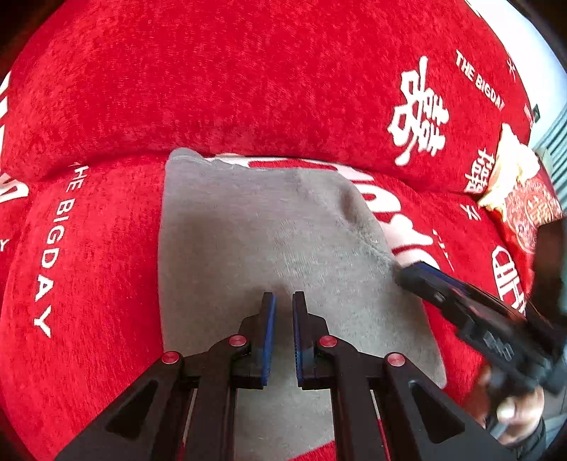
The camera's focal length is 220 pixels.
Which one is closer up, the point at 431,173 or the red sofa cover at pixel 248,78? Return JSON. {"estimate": "red sofa cover at pixel 248,78"}
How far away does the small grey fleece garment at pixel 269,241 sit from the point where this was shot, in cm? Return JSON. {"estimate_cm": 17.3}
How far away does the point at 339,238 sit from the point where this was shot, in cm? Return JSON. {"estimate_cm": 18.8}
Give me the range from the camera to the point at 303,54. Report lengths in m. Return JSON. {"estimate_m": 0.183}
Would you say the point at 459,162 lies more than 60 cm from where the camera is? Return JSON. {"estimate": false}
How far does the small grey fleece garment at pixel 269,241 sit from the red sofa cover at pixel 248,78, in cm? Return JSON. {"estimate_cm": 18.5}
